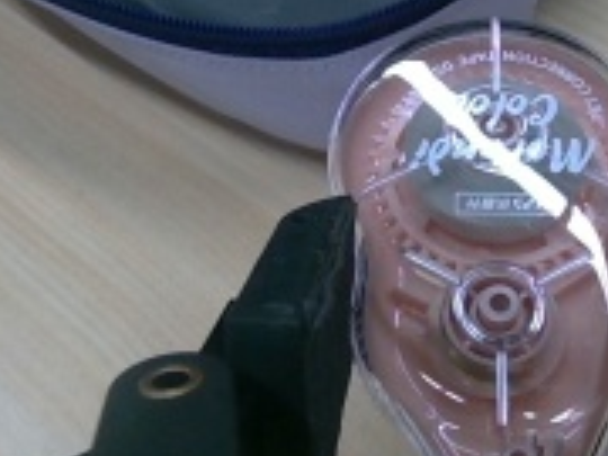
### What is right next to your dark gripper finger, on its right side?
A pink correction tape dispenser

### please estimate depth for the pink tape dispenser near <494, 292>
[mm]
About 81mm.

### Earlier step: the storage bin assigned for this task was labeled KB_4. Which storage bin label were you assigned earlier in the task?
KB_4

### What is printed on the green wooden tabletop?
The tabletop isn't green; it is a light beige wood-grain surface, and no printing is visible on it.

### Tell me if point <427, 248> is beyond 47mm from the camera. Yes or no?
yes

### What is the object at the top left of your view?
It looks like a pale fabric pouch with a dark blue zipper.

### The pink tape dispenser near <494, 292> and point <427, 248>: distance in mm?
10mm or so.

